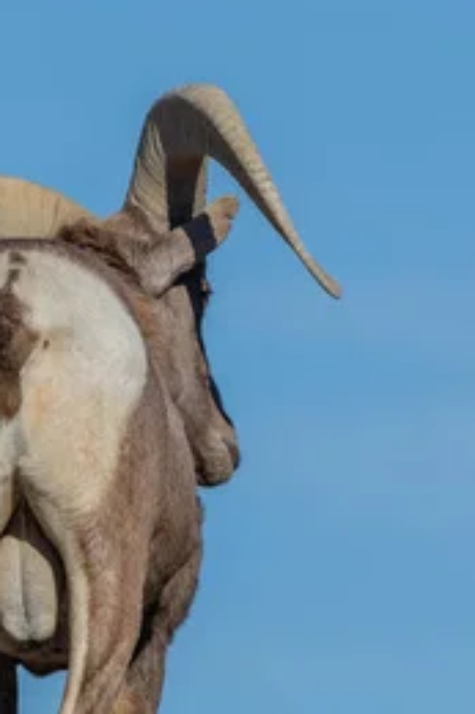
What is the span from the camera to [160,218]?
1561 inches

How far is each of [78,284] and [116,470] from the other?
0.93 meters

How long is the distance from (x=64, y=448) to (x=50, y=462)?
4.2 inches

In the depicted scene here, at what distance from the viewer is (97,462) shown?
33384 mm

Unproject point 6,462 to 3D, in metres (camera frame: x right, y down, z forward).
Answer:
(-1.05, 0.48, 32.98)

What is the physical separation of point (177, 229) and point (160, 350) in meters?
1.72

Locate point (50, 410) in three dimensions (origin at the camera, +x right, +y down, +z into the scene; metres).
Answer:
(-0.85, 0.25, 33.10)

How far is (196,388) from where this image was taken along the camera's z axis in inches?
1532

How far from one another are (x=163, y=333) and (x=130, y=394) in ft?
12.6

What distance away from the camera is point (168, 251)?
126 ft

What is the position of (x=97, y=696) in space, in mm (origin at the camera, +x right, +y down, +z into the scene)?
(-645, 1561, 33304)

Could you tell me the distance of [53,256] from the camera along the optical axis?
3406 cm

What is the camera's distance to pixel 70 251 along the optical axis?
3450 cm

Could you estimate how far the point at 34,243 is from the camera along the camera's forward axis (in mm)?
34277

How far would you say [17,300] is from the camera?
33.2 metres

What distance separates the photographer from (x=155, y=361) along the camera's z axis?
36628 mm

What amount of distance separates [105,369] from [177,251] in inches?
192

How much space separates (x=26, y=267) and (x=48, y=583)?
148cm
